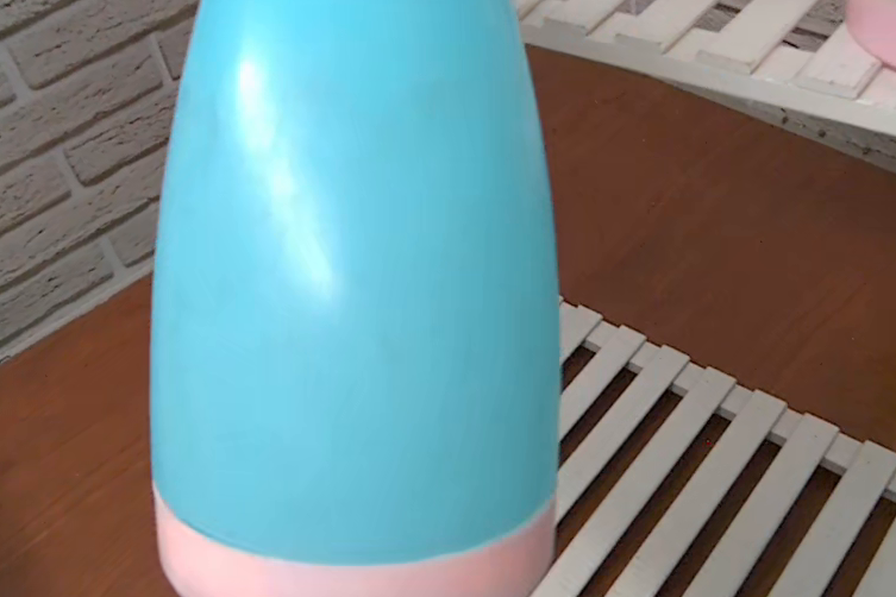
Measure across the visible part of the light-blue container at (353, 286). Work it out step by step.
Physical span ≈ 6.1 cm
Edges: (171, 137), (540, 137)
Span in the image = 540 - 171 = 369 px
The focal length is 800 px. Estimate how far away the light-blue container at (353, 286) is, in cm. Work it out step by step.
Depth = focal length × physical span / span in the image = 800 × 6.1 / 369 = 13.2 cm
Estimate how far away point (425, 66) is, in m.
0.124
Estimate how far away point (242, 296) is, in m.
0.125
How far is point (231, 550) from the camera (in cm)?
13.1
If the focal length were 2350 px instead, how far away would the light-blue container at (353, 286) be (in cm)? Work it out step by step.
Depth = focal length × physical span / span in the image = 2350 × 6.1 / 369 = 38.8 cm
